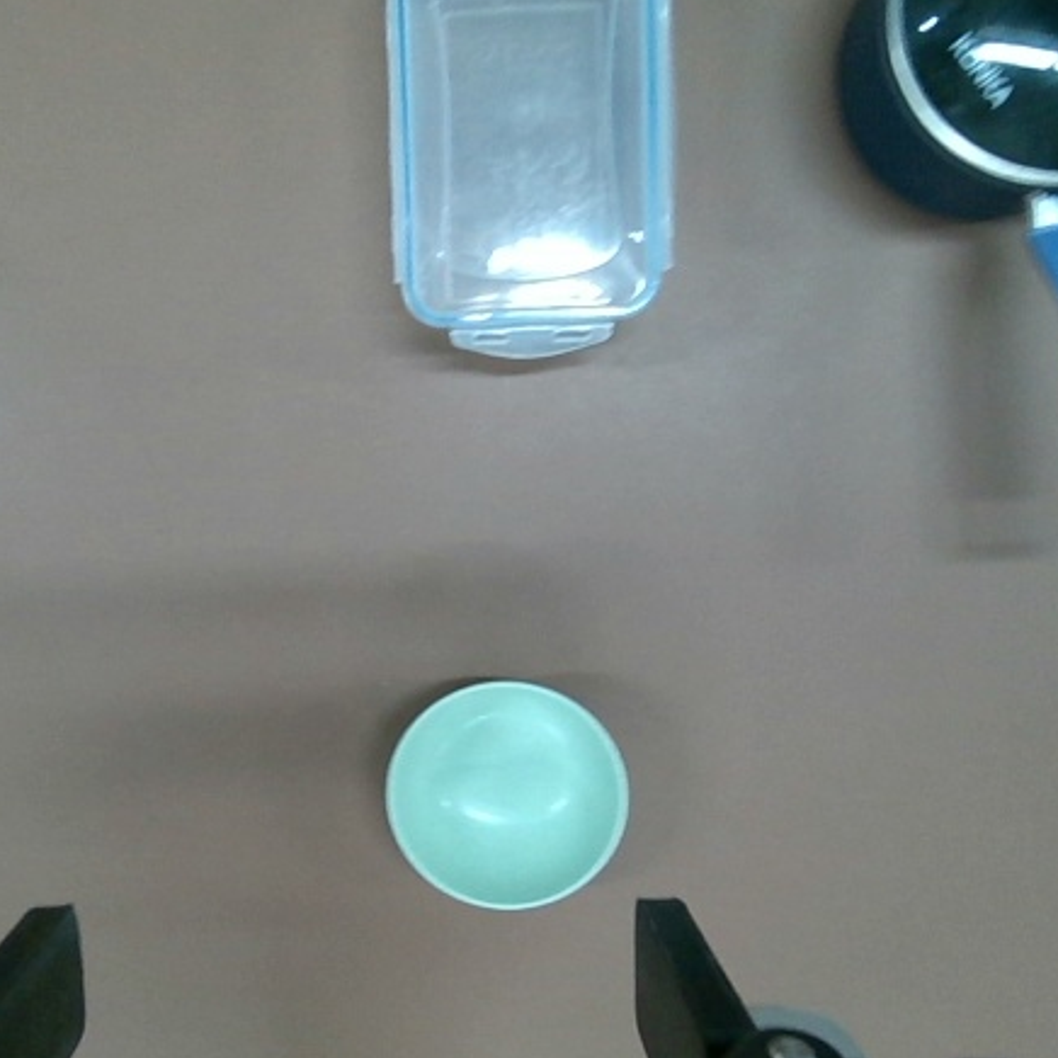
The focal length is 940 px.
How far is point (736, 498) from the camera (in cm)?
55.1
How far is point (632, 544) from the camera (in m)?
0.560
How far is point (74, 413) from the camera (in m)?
0.576
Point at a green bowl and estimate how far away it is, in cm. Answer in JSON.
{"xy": [508, 792], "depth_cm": 57.2}
